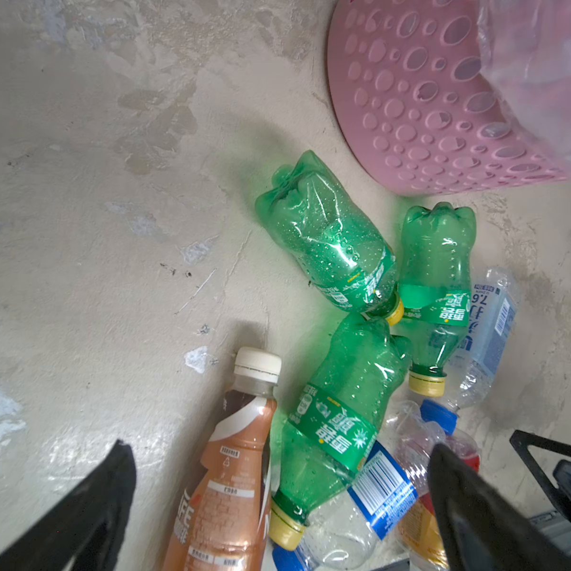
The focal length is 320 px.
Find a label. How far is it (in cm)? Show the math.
Location: (382, 490)
Edge pixels: (359, 508), (402, 469)
Apparent size = √((402 − 359)² + (508 − 469)²) = 58 px
Actual size ≈ 4.1 cm
Distance from the camera = focal length × actual size / apparent size = 320 × 4.1 / 58 = 22.6 cm
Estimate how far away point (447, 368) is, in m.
0.299
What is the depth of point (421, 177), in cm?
26.2
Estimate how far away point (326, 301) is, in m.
0.280
